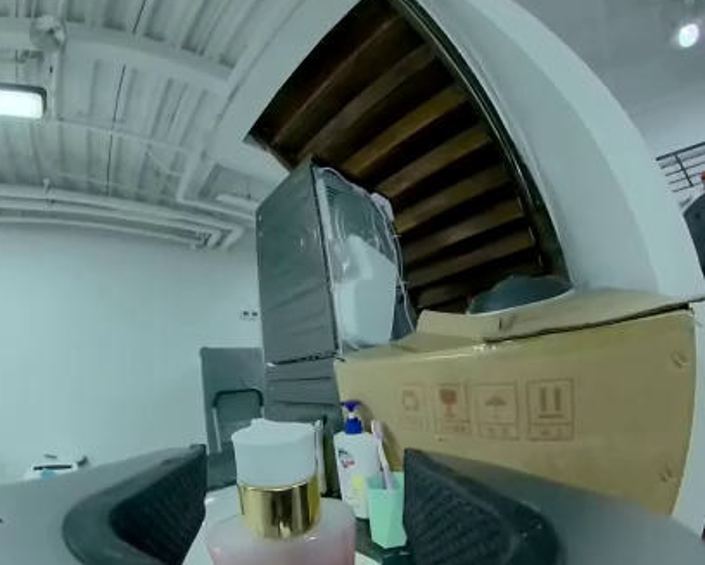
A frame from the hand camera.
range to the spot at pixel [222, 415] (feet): 6.2
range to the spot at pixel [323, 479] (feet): 1.3
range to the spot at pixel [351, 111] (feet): 5.2
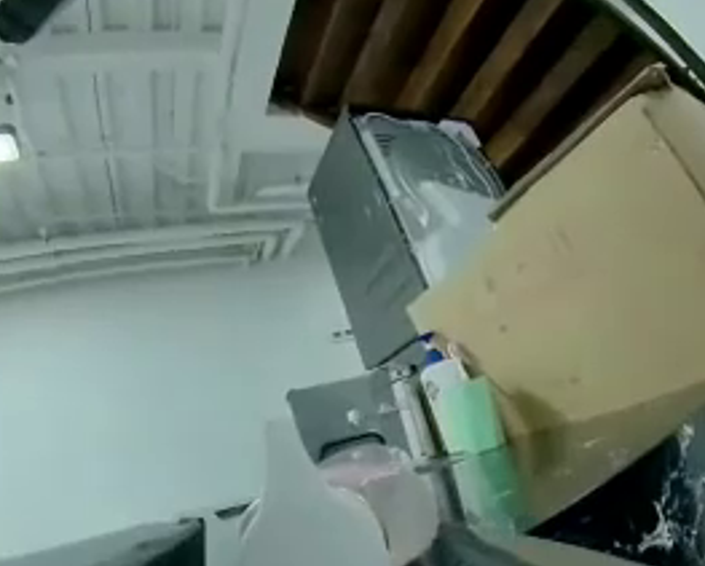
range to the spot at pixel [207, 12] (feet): 5.7
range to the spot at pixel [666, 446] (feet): 0.6
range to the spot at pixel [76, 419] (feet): 7.0
